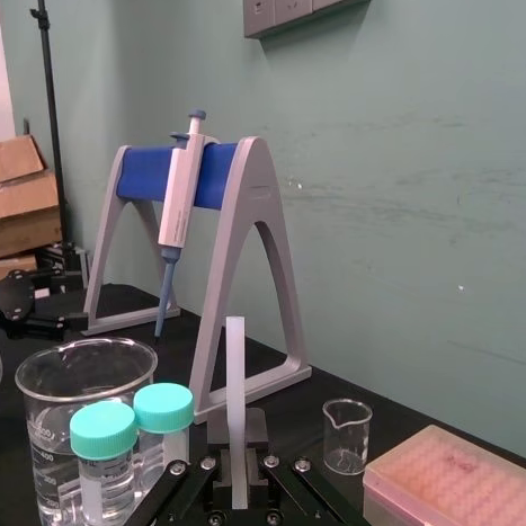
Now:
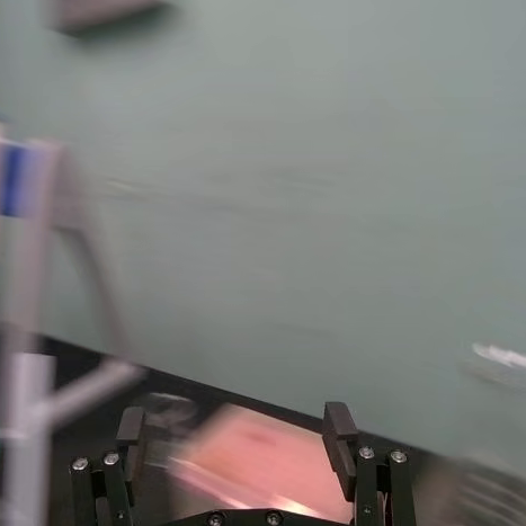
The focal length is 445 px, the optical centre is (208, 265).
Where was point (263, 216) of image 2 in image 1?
[458, 222]
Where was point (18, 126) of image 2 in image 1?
[204, 129]
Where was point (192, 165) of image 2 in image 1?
[377, 165]
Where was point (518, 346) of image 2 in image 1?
out of view
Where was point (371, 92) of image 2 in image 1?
out of view
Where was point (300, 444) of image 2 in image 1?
[512, 481]
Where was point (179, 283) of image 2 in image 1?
[352, 288]
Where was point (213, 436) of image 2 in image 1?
[402, 450]
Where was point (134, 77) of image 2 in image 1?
[322, 76]
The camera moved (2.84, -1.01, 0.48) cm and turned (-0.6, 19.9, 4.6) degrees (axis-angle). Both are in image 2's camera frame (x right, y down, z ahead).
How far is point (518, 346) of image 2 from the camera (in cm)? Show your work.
Same point in image 1: out of view, so can't triangulate
Estimated depth ≈ 56.2 cm
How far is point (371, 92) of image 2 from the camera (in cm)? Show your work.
Same point in image 1: out of view, so can't triangulate
Estimated depth ≈ 58.5 cm
